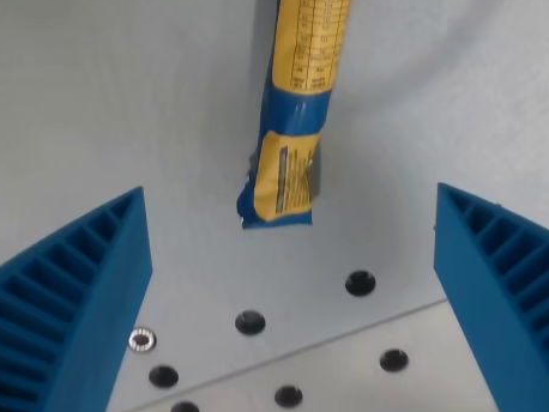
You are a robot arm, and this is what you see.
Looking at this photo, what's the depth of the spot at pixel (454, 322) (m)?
Approx. 0.439 m.

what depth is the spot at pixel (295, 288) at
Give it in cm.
Approx. 42.7 cm.

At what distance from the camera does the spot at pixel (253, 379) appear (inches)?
Approx. 18.0 in.

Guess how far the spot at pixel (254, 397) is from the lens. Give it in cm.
Approx. 46.3 cm.

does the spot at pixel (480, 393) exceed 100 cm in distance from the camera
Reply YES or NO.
NO.

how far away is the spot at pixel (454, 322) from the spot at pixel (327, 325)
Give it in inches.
Approx. 3.0 in.

